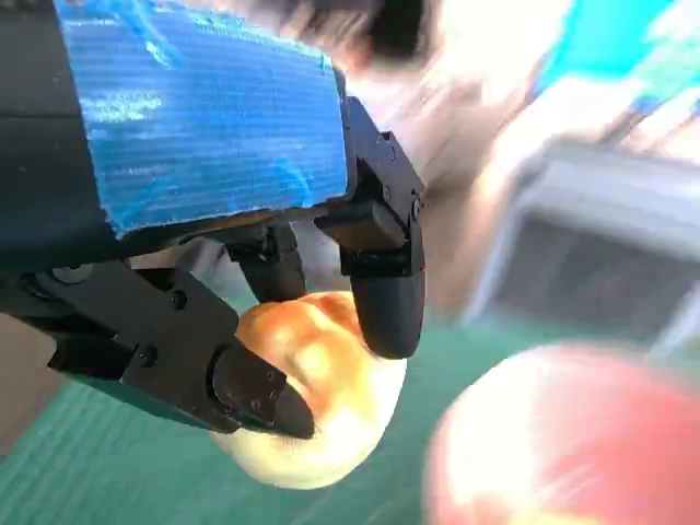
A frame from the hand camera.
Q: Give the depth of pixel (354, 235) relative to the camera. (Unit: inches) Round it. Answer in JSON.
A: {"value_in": 5}
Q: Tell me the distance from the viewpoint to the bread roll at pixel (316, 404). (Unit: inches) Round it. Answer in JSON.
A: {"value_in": 5}
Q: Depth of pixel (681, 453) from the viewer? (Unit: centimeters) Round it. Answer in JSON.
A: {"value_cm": 23}
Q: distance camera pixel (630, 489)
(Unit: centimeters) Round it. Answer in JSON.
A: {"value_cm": 24}
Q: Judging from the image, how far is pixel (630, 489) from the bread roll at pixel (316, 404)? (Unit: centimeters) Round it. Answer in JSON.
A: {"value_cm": 22}
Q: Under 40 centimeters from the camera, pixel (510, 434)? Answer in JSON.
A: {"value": true}
